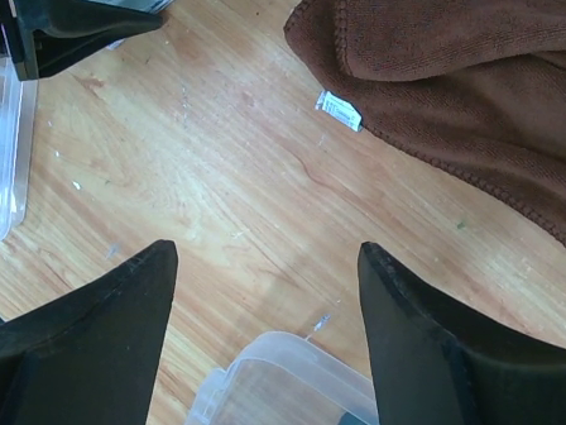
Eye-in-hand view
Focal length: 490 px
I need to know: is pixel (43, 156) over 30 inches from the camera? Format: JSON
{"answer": false}

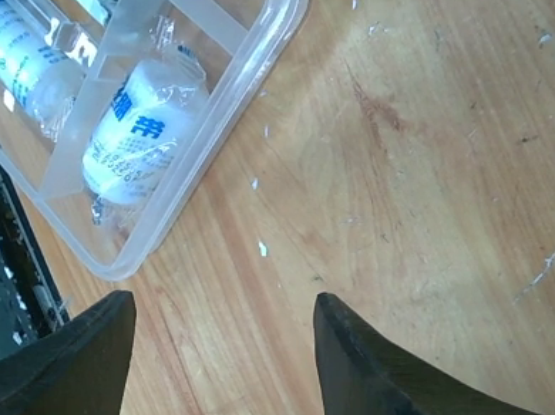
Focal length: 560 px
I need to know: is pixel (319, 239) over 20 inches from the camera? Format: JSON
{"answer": false}

